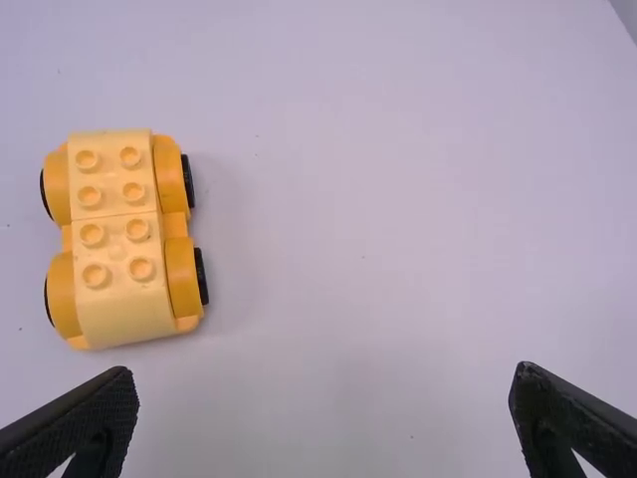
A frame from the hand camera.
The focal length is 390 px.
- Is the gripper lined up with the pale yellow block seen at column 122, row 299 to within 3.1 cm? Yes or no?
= No.
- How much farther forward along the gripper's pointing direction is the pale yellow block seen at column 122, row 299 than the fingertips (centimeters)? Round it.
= 5
